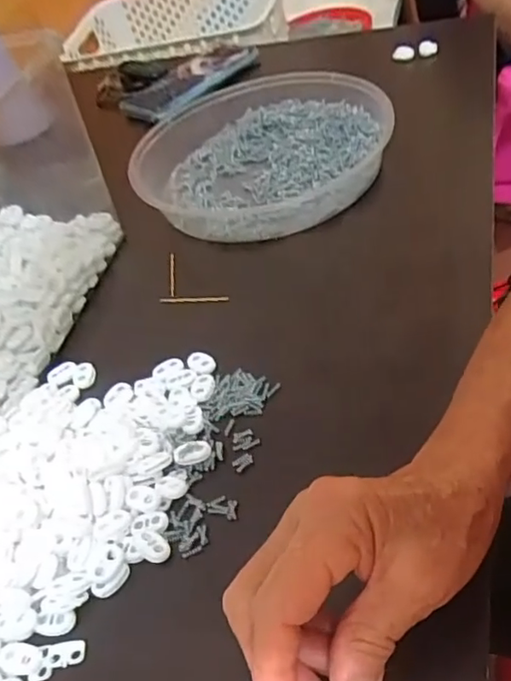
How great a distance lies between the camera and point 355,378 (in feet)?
1.285

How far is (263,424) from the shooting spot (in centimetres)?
37.0

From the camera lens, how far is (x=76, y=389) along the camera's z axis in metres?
0.444

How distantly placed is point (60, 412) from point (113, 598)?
14.6 centimetres

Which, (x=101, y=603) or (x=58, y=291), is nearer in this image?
(x=101, y=603)

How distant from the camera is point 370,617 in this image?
184 mm

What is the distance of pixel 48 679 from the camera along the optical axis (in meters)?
0.282

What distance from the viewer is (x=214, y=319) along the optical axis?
46.2 cm

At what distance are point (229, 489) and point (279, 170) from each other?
13.34 inches

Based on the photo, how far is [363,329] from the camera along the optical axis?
1.391 ft

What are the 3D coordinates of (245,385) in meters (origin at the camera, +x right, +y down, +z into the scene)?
(-0.004, 0.037, 0.395)

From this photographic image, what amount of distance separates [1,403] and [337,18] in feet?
3.174

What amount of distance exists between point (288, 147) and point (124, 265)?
189 mm

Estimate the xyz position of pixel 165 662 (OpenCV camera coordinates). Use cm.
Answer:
(-4.7, 16.8, 27.5)

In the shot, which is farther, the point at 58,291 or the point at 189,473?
the point at 58,291

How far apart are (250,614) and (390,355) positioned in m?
0.246

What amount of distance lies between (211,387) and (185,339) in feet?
0.178

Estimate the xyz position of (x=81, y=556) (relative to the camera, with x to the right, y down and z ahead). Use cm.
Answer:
(-9.3, 12.3, 31.7)

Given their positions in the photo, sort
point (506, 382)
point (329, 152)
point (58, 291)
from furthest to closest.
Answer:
point (329, 152)
point (58, 291)
point (506, 382)

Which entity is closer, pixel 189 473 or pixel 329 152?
pixel 189 473

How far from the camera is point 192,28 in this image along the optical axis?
1.107 m

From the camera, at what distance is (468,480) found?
20.6cm

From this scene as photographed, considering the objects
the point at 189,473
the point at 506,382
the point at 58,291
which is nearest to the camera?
the point at 506,382
